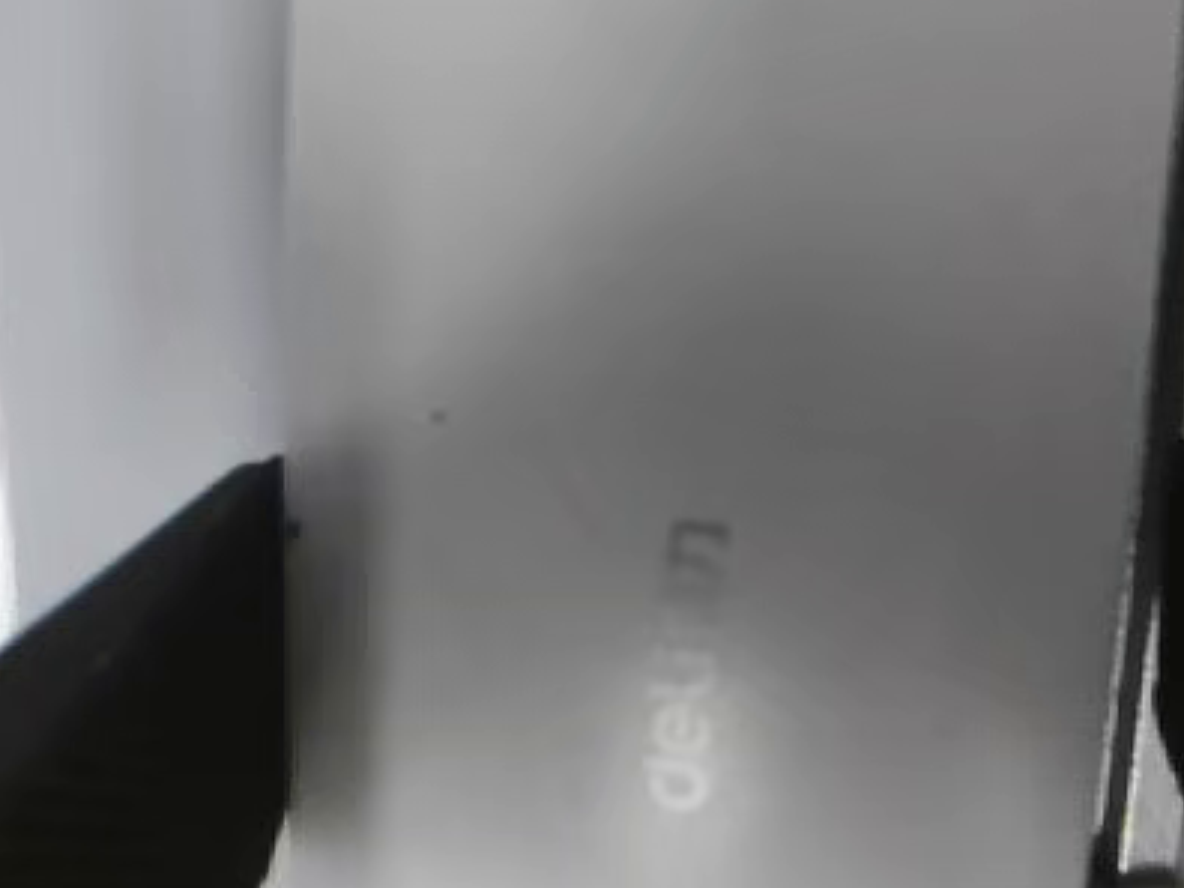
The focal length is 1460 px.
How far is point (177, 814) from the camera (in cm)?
9.3
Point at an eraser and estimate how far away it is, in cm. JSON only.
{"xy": [740, 180], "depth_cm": 10.3}
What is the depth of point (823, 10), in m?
0.101
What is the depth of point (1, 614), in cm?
14.8
